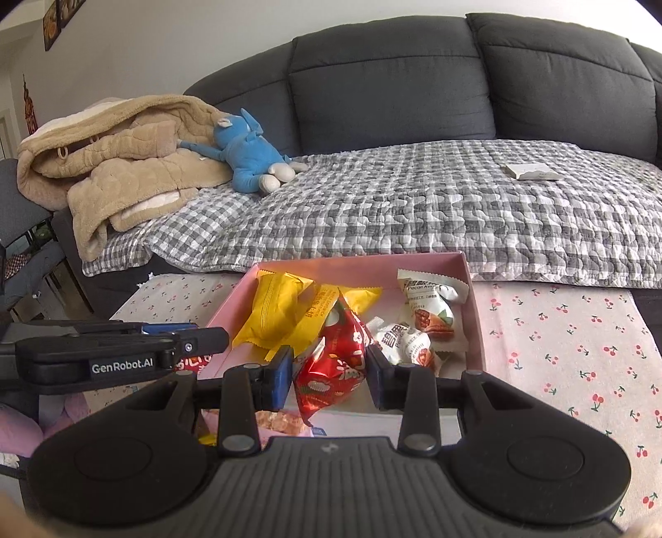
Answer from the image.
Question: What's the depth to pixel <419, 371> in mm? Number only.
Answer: 92

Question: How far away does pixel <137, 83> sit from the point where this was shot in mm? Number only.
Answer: 1211

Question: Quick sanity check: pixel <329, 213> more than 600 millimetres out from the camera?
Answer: nope

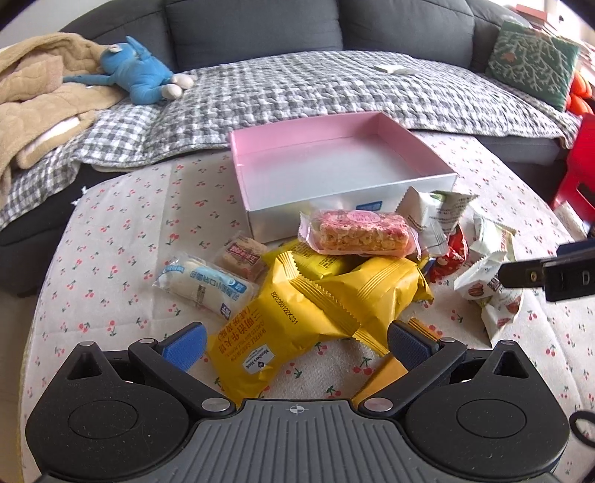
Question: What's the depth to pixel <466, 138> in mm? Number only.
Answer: 453

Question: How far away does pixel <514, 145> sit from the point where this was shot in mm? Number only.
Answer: 499

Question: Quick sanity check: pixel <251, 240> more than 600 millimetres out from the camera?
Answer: nope

